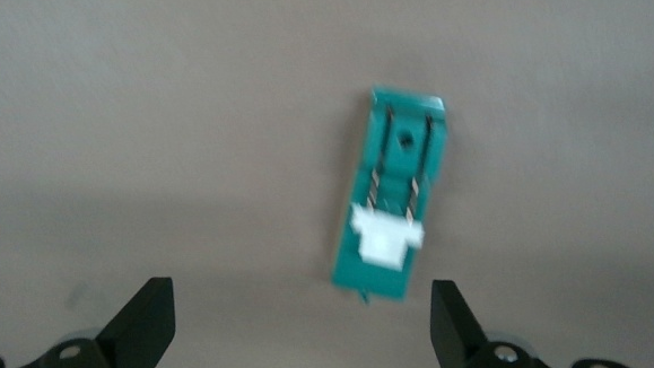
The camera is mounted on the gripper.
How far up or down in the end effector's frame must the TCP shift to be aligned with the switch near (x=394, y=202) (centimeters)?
Up: 2.0 centimeters.
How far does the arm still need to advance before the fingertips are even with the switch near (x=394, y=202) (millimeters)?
80 millimeters.
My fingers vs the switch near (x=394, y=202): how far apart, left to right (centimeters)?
Right: 4.6 centimeters.
